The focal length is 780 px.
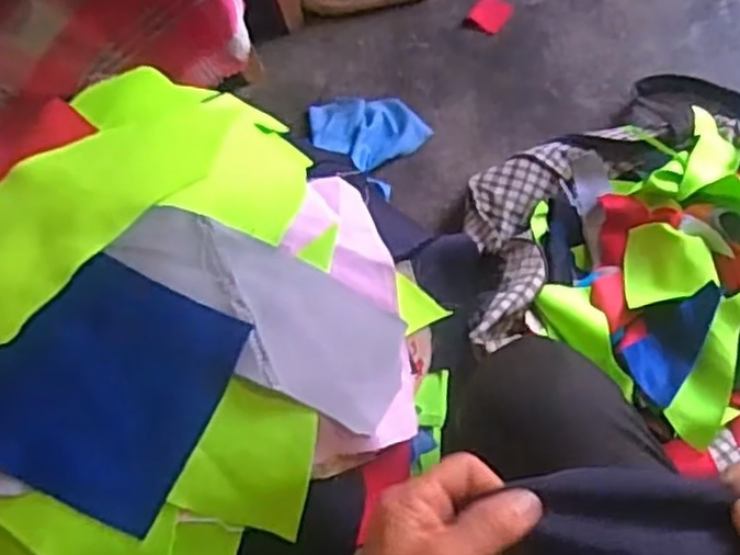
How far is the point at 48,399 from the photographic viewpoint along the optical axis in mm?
440

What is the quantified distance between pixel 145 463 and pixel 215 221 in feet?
0.443

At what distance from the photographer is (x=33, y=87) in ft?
2.848

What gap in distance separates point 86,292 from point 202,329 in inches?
2.64

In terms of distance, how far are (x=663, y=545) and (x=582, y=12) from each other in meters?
0.884

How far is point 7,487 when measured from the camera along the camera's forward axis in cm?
43.8

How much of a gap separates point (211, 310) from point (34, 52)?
0.528m

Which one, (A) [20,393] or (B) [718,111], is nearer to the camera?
(A) [20,393]

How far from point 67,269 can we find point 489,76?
0.738m

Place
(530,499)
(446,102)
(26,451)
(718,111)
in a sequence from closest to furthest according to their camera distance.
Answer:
(530,499) < (26,451) < (718,111) < (446,102)

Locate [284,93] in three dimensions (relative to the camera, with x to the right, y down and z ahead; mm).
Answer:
(-109, -246, 1065)

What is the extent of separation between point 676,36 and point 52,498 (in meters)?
0.966

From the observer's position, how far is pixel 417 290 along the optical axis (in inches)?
19.46

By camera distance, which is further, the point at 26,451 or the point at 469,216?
the point at 469,216

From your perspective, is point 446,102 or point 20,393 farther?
point 446,102

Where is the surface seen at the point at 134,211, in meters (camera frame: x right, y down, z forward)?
(-0.132, -0.038, 0.474)

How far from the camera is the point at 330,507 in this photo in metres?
0.456

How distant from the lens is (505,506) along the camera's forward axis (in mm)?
346

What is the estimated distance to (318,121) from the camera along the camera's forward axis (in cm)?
105.2

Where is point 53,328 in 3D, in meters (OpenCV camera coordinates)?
(-0.165, 0.027, 0.451)

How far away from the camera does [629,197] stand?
2.891 ft

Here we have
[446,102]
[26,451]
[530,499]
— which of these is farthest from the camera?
[446,102]

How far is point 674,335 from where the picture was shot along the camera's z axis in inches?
30.52
